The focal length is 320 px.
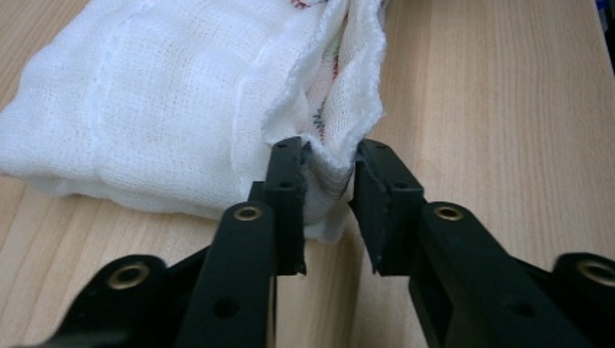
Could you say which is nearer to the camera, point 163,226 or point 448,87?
point 163,226

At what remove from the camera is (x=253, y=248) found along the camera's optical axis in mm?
62

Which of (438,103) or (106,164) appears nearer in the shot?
(106,164)

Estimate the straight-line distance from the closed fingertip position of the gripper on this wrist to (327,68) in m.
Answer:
0.04

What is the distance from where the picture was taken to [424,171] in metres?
0.13

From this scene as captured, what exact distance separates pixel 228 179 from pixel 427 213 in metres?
0.06

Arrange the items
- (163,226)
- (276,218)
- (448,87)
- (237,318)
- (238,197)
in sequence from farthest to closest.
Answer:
1. (448,87)
2. (163,226)
3. (238,197)
4. (276,218)
5. (237,318)

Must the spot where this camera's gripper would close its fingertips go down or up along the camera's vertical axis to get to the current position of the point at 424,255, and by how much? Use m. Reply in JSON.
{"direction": "down", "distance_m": 0.024}

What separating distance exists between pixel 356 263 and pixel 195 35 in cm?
10.2

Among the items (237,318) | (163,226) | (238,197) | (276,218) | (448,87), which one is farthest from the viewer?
(448,87)

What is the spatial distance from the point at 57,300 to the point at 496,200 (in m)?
0.17

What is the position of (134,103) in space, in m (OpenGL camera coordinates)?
(-0.057, 0.023, -0.103)

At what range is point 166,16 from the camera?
11.4 cm

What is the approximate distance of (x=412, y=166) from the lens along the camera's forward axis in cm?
12.9

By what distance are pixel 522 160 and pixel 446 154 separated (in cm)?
3.1

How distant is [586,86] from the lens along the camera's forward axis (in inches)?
5.60

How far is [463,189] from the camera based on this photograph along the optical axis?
0.12 m

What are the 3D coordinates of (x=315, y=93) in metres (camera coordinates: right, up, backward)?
(0.003, 0.030, -0.119)

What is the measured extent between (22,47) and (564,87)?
27.4cm

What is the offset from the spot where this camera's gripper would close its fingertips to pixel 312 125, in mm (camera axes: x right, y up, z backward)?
(-3, 13, -4)

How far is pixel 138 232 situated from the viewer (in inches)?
4.81

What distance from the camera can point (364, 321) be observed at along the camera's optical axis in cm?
10.6

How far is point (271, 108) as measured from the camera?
103 millimetres

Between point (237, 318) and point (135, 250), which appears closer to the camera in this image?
point (237, 318)

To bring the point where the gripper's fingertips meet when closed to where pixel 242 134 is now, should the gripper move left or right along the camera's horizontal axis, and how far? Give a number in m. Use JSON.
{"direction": "left", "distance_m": 0.026}

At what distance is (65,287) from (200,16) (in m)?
0.11

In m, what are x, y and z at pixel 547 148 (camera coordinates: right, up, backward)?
(0.100, 0.011, -0.130)
